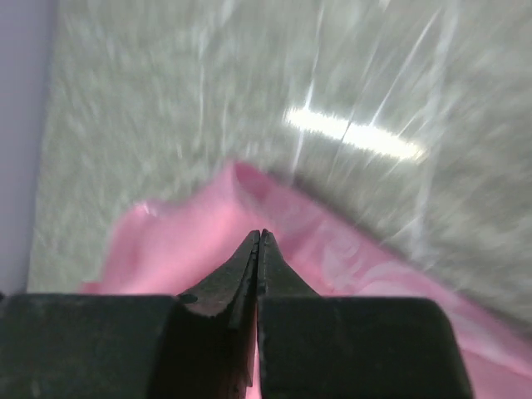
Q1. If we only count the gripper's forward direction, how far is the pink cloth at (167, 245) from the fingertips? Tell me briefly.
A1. Approx. 11.6 centimeters.

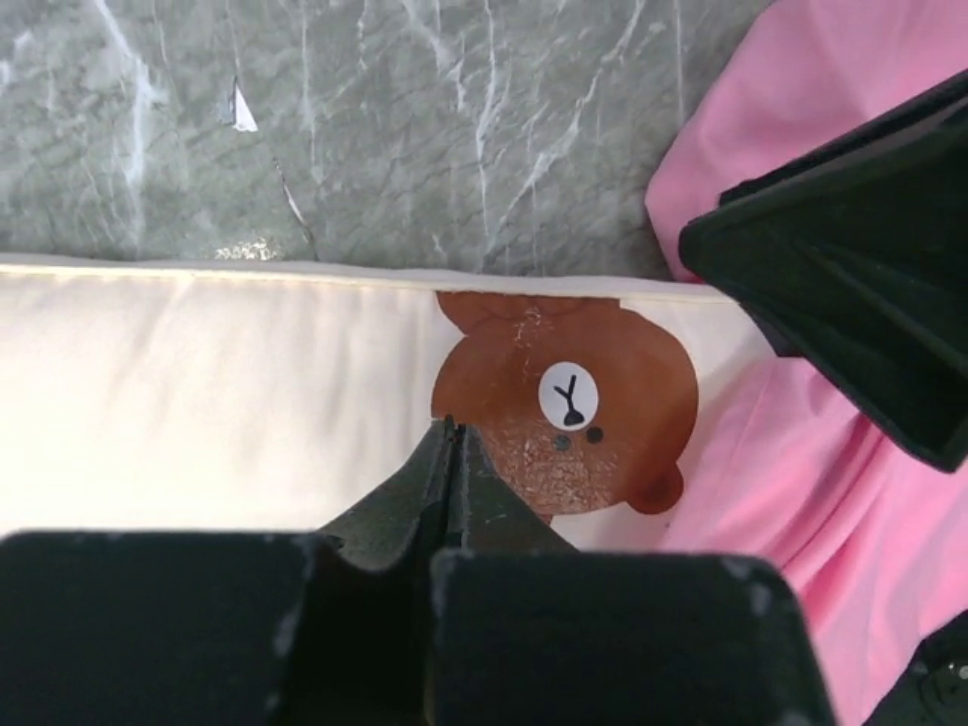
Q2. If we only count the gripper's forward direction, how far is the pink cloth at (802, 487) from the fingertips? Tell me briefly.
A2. Approx. 2.5 centimeters.

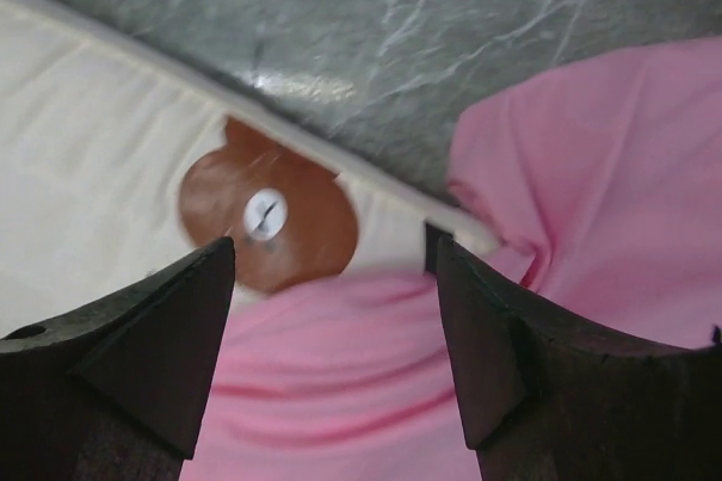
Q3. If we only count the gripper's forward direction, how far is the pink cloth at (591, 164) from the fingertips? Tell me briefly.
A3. Approx. 9.8 centimeters.

